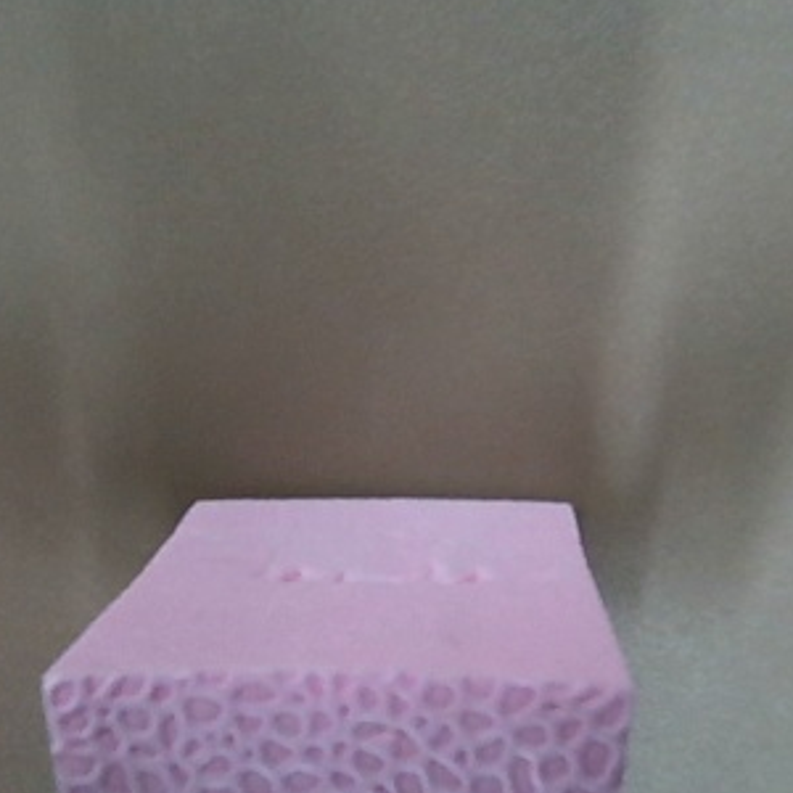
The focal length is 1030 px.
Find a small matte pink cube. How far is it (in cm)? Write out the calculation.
Location: (342, 722)
Endpoints: (56, 773), (622, 773)
Apparent span = 622 - 56 = 566 px
Real span ~ 5.9 cm
Distance from the camera = focal length * real span / apparent span = 1030 * 5.9 / 566 = 10.7 cm
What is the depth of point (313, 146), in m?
0.152
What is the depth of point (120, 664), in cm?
10.6
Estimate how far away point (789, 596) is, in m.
0.166
